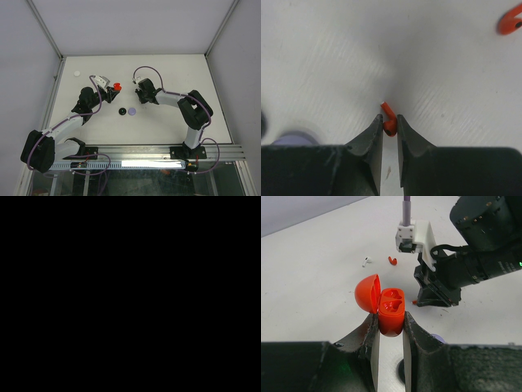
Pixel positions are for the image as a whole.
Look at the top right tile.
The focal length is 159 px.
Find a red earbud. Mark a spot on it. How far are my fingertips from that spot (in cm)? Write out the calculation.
Where the fingertips would meet: at (390, 118), depth ≈ 14.9 cm
Red earbud: at (391, 123), depth ≈ 14.4 cm
Forward = object depth − fingertip depth = 14.4 − 14.9 = -0.5 cm
Right of the fingertips ≈ 0.1 cm
Down from the fingertips ≈ 0.4 cm
Distance = √(forward² + right² + down²) = √((-0.5)² + 0.1² + 0.4²) = 0.6 cm
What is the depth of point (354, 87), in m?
0.147
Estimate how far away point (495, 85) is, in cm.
14.5
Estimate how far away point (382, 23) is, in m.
0.136
